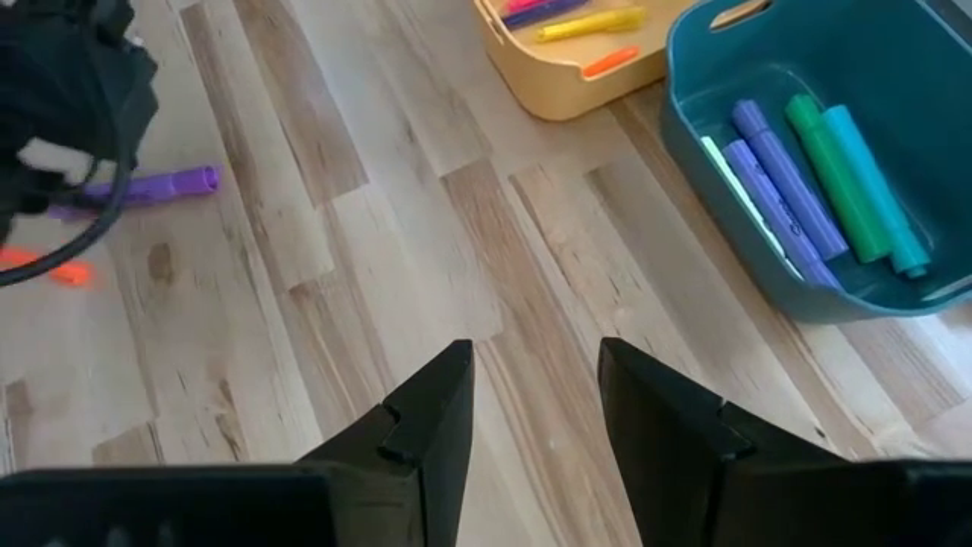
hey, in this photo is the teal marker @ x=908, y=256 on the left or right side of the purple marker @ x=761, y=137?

right

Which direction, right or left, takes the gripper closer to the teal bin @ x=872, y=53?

right

